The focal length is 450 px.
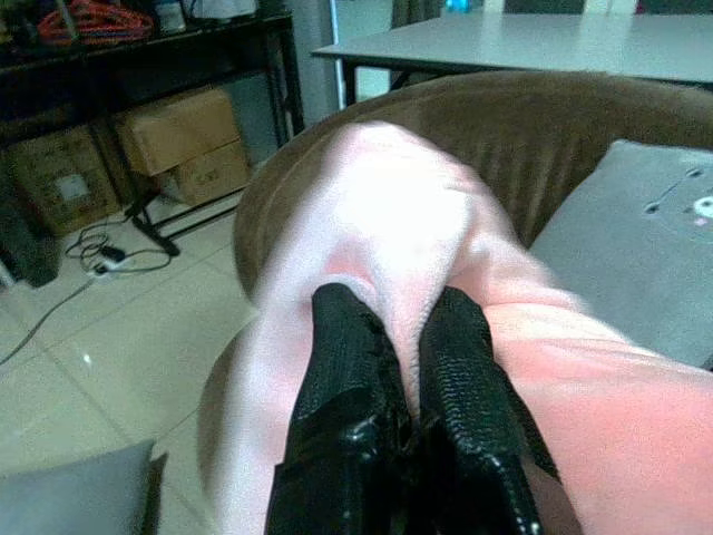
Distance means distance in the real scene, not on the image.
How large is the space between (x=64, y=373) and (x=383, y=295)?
4.939 feet

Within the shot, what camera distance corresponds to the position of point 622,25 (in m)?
1.054

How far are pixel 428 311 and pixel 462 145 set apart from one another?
0.709m

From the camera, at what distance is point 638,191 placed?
1.597ft

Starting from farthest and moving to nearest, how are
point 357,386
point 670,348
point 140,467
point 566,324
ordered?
1. point 140,467
2. point 670,348
3. point 566,324
4. point 357,386

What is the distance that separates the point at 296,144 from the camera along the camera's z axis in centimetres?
77.3

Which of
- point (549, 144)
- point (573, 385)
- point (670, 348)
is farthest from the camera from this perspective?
point (549, 144)

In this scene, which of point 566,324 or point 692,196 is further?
point 692,196

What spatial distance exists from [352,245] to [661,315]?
44.3cm

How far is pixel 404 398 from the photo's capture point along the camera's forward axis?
2.52 inches

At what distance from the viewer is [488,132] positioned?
722 millimetres

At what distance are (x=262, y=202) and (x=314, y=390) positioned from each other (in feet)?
2.268

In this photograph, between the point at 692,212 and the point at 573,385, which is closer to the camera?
the point at 573,385

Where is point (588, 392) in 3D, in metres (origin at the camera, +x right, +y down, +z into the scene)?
(0.047, 0.026, 0.094)

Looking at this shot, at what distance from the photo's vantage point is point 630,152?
1.825ft

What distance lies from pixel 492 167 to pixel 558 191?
106 mm

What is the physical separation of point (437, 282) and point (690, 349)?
1.495ft

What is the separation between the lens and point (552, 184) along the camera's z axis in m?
0.668

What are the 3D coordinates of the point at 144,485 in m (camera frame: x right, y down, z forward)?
(-0.439, 0.449, 0.921)

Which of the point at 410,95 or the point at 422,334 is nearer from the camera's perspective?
the point at 422,334

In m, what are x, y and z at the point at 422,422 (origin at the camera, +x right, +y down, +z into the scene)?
(0.009, 0.022, 0.063)

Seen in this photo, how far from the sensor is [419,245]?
0.288 ft

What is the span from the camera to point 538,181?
678mm
